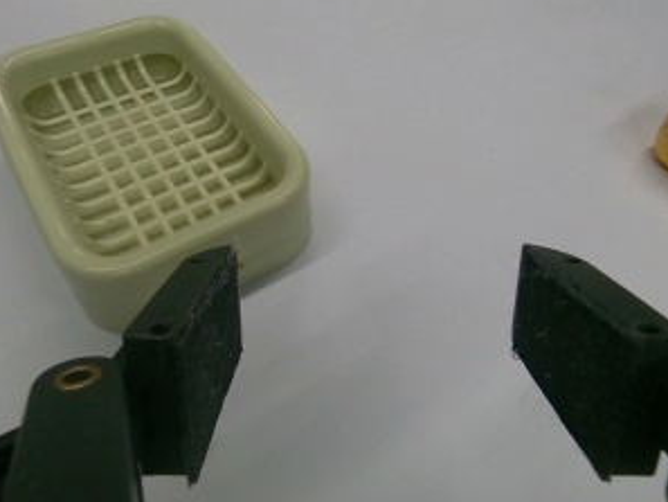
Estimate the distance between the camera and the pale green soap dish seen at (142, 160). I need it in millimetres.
178 millimetres
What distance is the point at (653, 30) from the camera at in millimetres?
296 millimetres
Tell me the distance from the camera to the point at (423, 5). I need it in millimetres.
291 millimetres
